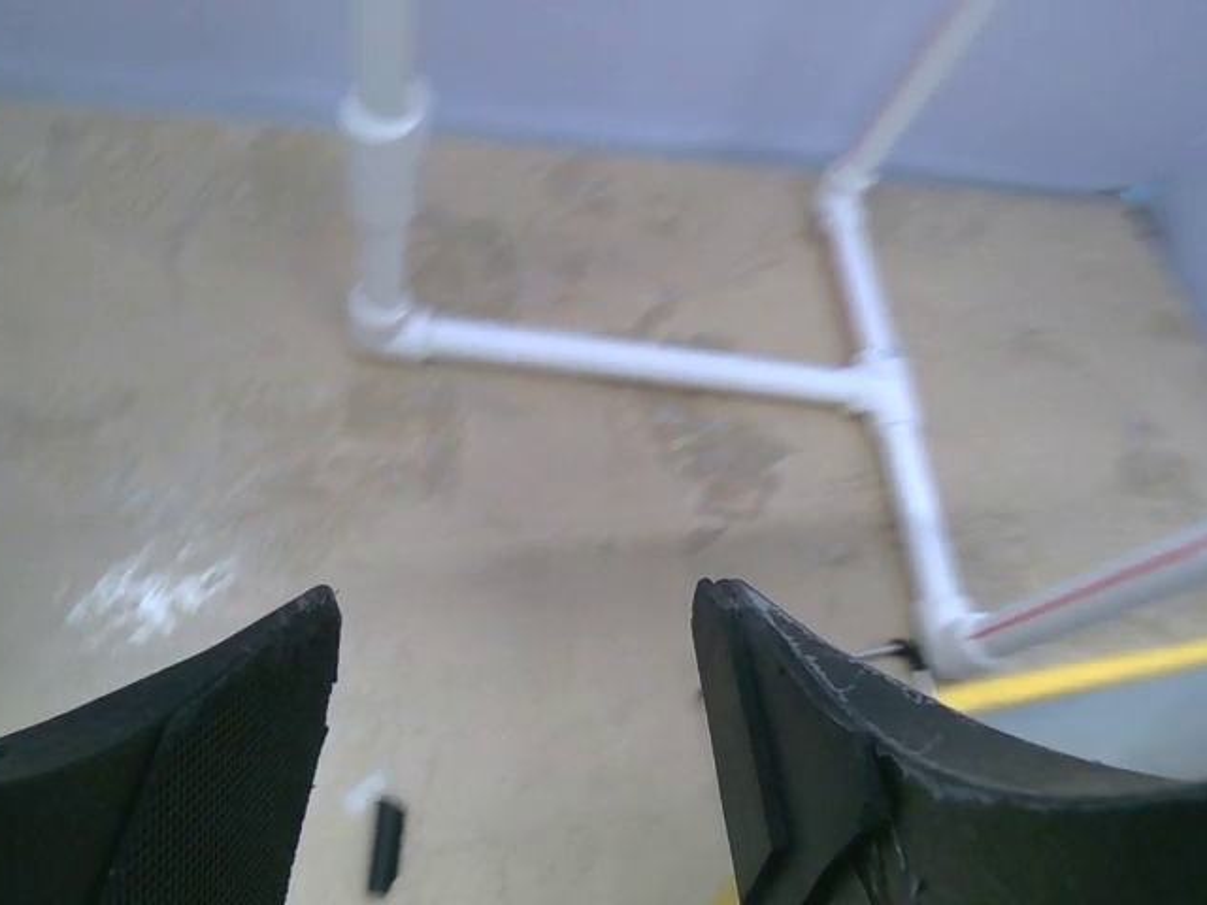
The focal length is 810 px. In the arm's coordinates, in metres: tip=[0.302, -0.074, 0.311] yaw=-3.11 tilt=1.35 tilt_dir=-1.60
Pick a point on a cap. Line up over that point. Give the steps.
Cap: pixel (383, 843)
Where the gripper would land: (411, 790)
Offset right in the picture ≈ -0.012 m
Offset up in the picture ≈ -0.025 m
Picture right, in the arm's axes = (cos(yaw), sin(yaw)) = (cos(-3.11), sin(-3.11)) = (-1.000, -0.032)
Picture up, in the arm's axes = (-sin(yaw), cos(yaw)) = (0.032, -1.000)
Move = offset right · picture right + offset up · picture up = -0.012 · (-1.000, -0.032) + (-0.025) · (0.032, -1.000) = (0.011, 0.025) m
New position = tip + move = (0.302, -0.074) + (0.011, 0.025) = (0.313, -0.049) m
Distance to move = √(0.011² + 0.025²) = 0.027 m
Lined up before moving (within 0.02 m)? 0.027 ≥ 0.02, so no
